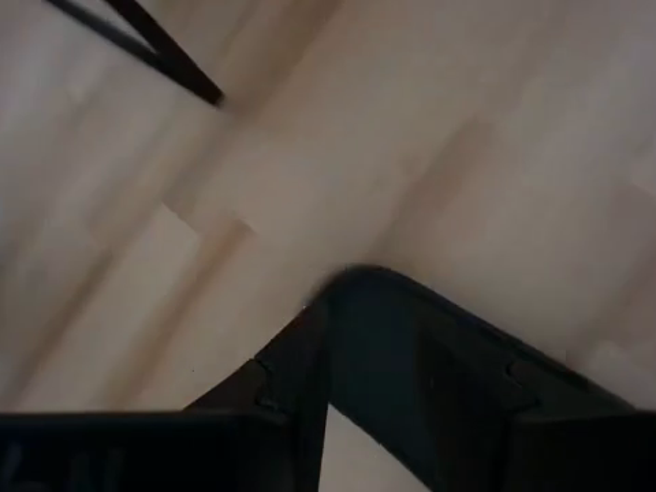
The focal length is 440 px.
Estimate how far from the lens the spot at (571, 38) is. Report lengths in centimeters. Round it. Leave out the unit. 26
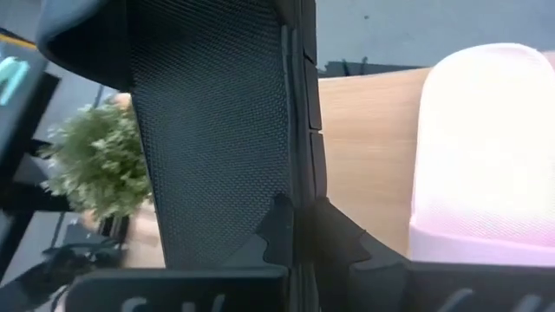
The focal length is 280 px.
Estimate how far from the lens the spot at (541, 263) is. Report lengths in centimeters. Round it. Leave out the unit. 13
